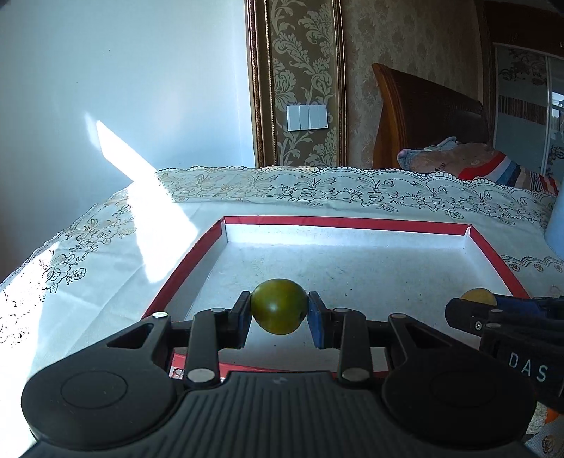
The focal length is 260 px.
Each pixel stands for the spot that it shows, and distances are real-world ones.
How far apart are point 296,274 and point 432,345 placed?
0.195 meters

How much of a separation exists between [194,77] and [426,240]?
2.507 ft

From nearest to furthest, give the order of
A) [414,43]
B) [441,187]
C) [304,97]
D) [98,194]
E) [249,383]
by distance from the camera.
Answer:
[249,383]
[441,187]
[98,194]
[304,97]
[414,43]

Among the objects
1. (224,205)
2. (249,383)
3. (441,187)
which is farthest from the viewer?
(441,187)

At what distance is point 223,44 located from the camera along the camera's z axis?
2.161ft

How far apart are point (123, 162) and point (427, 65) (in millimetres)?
1684

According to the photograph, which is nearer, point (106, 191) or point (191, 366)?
point (191, 366)

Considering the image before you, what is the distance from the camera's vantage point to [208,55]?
0.658 m

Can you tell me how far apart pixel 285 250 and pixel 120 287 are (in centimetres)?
19.4

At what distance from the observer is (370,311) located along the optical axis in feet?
0.700

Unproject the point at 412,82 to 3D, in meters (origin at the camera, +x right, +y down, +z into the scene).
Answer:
(0.693, -0.791, 1.077)

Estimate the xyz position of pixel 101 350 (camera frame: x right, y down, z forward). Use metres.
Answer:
(-0.053, 0.035, 0.060)

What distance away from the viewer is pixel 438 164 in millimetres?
918

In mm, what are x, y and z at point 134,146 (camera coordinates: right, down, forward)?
(-439, -270, 685)

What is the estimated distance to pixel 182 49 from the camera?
617 millimetres

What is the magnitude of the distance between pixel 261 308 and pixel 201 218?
285 mm

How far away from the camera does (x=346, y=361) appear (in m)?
0.066

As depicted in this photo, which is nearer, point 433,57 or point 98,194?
point 98,194

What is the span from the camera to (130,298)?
23.6cm

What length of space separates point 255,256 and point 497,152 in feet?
6.554

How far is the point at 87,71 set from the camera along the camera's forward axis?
501mm

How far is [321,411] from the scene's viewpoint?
0.048 meters
